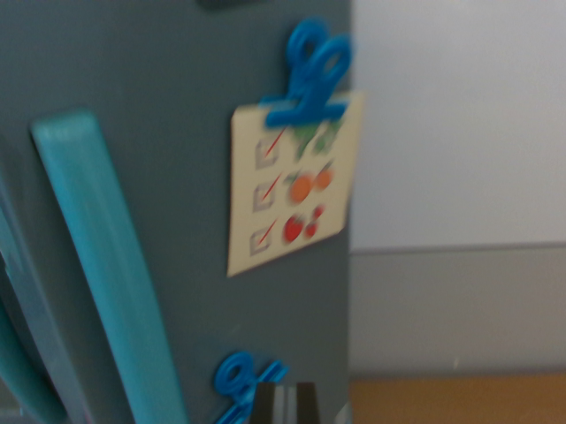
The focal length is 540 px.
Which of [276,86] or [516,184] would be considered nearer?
[276,86]

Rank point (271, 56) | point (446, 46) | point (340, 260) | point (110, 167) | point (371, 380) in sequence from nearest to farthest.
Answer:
point (110, 167)
point (271, 56)
point (340, 260)
point (446, 46)
point (371, 380)

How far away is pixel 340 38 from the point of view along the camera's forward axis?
235 millimetres

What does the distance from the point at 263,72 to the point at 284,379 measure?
0.550 feet

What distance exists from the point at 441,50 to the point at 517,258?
240 millimetres

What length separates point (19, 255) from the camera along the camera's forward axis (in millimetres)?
167

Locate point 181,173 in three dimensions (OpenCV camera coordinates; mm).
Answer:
(-39, -17, 203)

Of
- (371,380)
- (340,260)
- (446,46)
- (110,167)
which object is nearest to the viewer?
(110,167)

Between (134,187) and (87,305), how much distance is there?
43mm

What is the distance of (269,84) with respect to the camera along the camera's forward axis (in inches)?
8.73

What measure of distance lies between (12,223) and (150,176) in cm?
4.9

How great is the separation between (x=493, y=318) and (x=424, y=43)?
0.318 metres

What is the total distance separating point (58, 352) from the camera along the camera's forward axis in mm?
189

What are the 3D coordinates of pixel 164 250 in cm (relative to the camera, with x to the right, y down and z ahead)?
(-4.7, 1.3, 20.7)

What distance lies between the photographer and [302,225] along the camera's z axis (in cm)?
25.8

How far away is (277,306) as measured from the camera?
0.274m

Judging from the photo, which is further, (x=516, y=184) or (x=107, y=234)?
(x=516, y=184)

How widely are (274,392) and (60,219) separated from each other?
85 millimetres

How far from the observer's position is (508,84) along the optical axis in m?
0.473

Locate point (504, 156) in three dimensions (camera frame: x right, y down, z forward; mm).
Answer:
(203, -57, 508)

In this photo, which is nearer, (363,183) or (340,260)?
(340,260)

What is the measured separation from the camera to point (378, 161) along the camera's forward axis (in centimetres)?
50.9

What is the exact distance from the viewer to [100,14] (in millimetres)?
164
